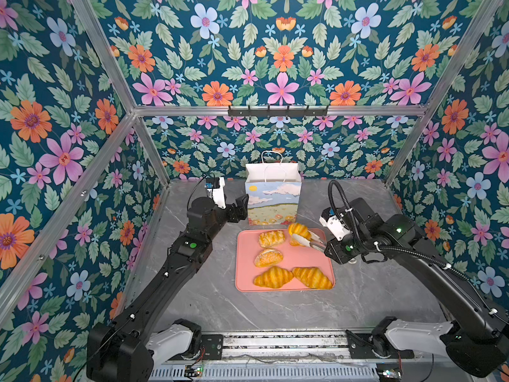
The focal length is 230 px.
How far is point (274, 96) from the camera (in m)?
0.918
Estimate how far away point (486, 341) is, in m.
0.386
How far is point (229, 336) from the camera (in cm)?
79.2
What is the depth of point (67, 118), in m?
0.669
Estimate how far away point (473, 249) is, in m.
0.775
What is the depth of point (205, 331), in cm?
81.0
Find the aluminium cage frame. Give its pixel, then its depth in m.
(9, 294), 0.485 m
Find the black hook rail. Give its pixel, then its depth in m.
(268, 112), 0.940 m
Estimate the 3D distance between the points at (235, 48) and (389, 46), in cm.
51.8
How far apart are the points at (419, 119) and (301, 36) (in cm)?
60.1
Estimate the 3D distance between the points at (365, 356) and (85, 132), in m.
1.130
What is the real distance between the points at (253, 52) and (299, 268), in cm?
79.4
